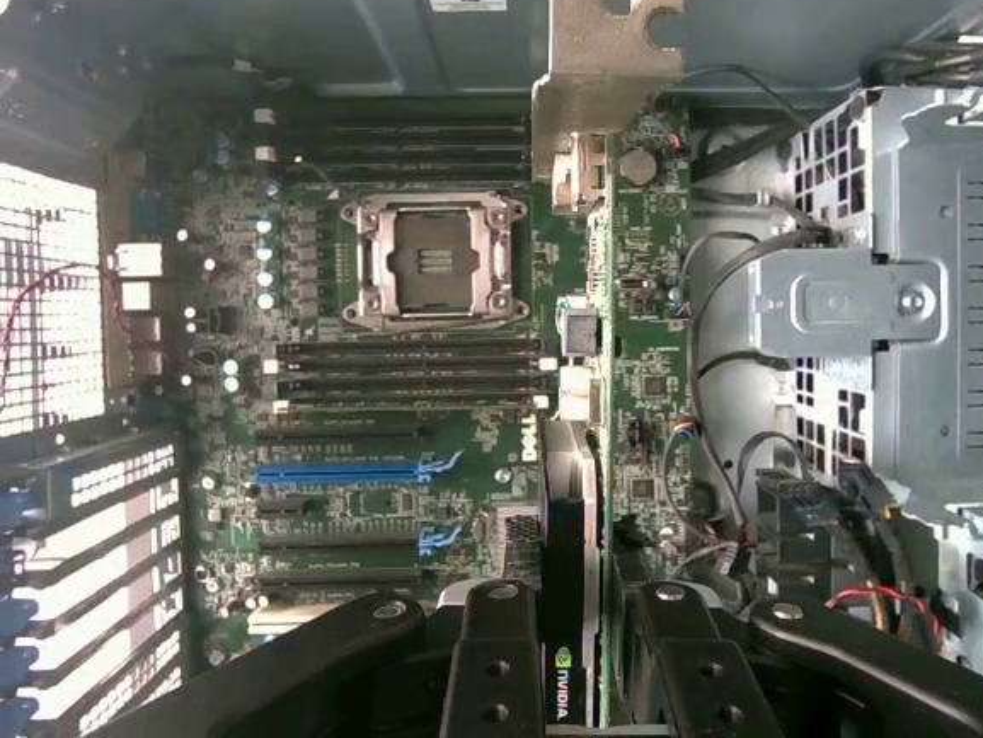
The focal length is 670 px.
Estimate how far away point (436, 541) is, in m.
0.365
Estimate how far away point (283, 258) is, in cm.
37.1
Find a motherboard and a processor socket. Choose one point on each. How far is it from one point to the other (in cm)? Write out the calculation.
Motherboard: at (396, 312), depth ~ 36.9 cm
Processor socket: at (433, 259), depth ~ 37.2 cm
Difference across the image ~ 3.6 cm
Depth difference = 37.2 - 36.9 = 0.3 cm
Straight-line distance = sqrt(difference across the image**2 + depth difference**2) = sqrt(3.6**2 + 0.3**2) = 3.6 cm
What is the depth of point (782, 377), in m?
0.394
